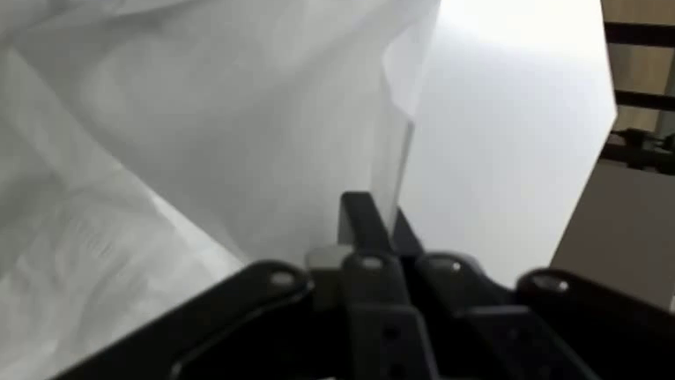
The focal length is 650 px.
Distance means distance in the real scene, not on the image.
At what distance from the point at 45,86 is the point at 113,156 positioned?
27mm

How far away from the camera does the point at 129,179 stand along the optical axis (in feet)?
0.657

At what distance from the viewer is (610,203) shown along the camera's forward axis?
7.567ft

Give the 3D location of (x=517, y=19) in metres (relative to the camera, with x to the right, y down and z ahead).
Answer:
(0.111, -0.106, 0.416)

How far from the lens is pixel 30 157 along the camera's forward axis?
0.559 ft

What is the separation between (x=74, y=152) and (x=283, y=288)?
97mm

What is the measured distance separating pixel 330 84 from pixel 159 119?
0.049 metres

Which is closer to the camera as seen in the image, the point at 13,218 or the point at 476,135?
the point at 13,218

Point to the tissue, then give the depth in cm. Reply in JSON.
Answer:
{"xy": [235, 101], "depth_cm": 17.8}

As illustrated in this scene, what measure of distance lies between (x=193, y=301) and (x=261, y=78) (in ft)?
0.274

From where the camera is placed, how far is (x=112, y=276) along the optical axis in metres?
0.201

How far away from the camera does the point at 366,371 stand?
0.298 feet

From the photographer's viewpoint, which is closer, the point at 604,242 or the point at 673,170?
the point at 604,242

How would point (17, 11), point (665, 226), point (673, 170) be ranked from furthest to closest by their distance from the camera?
1. point (673, 170)
2. point (665, 226)
3. point (17, 11)

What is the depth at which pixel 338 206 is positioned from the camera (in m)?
0.176

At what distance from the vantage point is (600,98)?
585 millimetres

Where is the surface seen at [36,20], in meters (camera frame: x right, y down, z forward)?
(-0.082, -0.046, 0.166)

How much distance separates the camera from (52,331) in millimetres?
188
